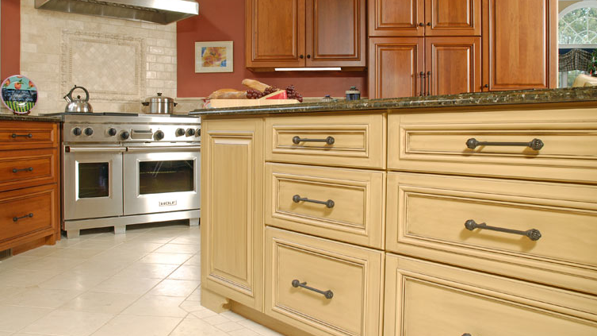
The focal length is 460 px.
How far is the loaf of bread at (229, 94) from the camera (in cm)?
206.4
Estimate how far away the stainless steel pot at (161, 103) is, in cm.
418.8
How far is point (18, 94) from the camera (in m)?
3.500
